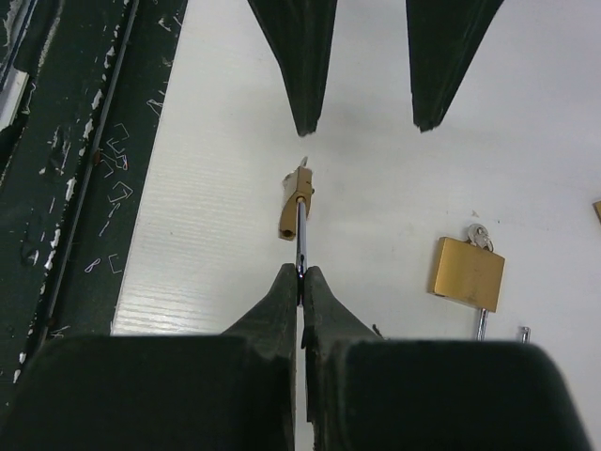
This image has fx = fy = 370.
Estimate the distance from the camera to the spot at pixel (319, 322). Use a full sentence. Seen from the camera, the spot at pixel (319, 322) lies at a depth of 8.8 cm.
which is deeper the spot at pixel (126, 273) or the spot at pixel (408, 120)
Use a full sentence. Comparing the spot at pixel (126, 273) with the spot at pixel (408, 120), the object at greater depth is the spot at pixel (408, 120).
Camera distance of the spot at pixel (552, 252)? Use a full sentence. The camera is separated from the spot at pixel (552, 252) by 32.2 cm.
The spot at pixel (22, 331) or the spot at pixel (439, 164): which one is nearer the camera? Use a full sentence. Between the spot at pixel (439, 164) and the spot at pixel (22, 331), the nearer to the camera turns out to be the spot at pixel (22, 331).
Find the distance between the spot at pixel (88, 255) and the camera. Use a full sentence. The spot at pixel (88, 255) is at a depth of 25.6 cm.
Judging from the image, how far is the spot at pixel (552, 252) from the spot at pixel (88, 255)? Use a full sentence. The distance separating the spot at pixel (552, 252) and the spot at pixel (88, 255) is roughly 37.7 cm.
